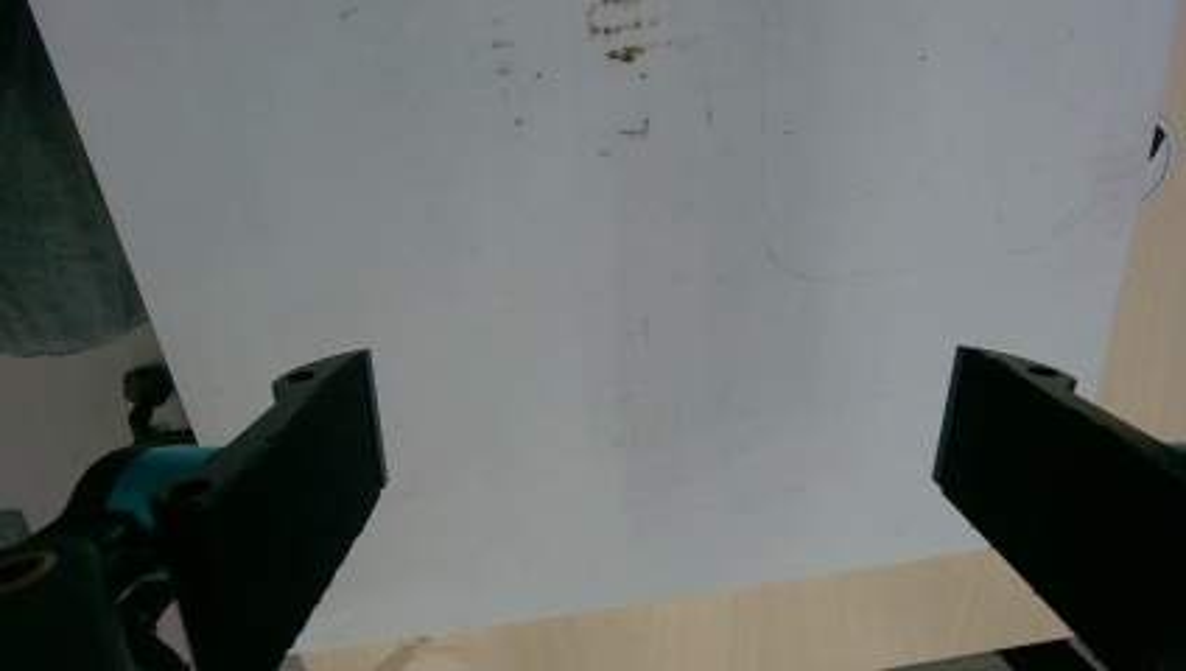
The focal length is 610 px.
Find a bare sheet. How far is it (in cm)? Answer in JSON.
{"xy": [630, 348], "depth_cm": 32.4}
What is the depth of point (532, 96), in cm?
27.8
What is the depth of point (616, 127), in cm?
28.6
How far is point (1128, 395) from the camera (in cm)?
39.4
